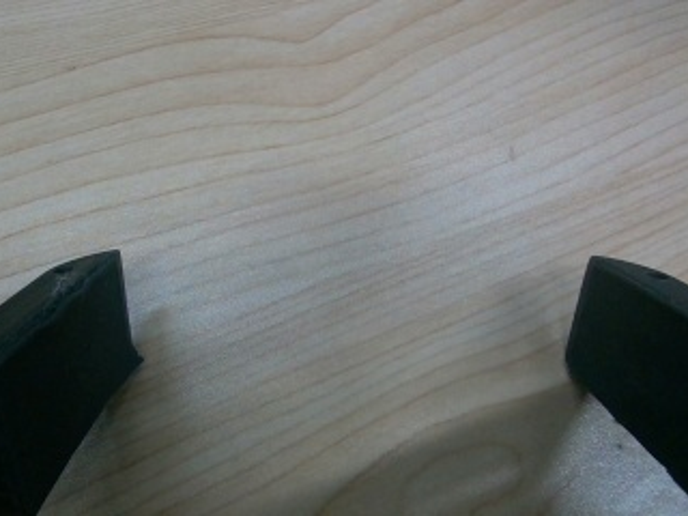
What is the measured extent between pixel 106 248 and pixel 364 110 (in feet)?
0.243

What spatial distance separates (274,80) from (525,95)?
69 mm

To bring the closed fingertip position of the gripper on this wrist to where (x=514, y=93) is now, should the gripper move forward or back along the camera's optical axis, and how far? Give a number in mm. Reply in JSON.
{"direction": "forward", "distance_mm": 18}

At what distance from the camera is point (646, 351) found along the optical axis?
7.2cm

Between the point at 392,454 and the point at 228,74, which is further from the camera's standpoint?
the point at 228,74

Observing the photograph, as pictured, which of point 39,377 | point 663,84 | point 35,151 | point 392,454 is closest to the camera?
point 39,377

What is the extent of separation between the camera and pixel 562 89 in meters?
0.134

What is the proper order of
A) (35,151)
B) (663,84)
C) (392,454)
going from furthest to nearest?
(663,84) → (35,151) → (392,454)

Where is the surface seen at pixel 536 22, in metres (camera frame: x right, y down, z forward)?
(0.058, -0.071, 0.146)

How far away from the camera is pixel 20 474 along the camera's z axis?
5.9 centimetres

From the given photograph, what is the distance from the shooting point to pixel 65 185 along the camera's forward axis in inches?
4.29

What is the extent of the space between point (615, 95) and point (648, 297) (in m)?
0.088

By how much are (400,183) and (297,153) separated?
0.089ft

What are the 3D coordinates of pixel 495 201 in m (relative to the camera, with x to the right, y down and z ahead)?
(0.036, -0.014, 0.117)

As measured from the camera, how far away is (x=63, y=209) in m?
0.106

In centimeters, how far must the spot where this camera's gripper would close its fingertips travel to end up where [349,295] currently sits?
1.1

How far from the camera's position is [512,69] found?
0.447 feet

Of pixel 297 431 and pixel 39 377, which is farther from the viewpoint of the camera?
pixel 297 431

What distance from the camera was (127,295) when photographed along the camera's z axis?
0.327ft

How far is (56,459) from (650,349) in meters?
0.089

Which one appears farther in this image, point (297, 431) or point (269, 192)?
point (269, 192)

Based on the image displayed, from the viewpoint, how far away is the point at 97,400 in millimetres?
76

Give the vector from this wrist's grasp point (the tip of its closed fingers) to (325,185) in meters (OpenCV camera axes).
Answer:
(-0.005, -0.025, 0.001)

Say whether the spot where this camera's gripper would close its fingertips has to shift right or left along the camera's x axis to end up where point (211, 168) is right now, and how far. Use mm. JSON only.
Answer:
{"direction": "left", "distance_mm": 33}

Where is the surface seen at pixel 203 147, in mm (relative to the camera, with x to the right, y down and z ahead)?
(-36, -28, 117)

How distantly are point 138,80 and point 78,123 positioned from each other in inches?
0.81

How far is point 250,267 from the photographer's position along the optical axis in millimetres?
104
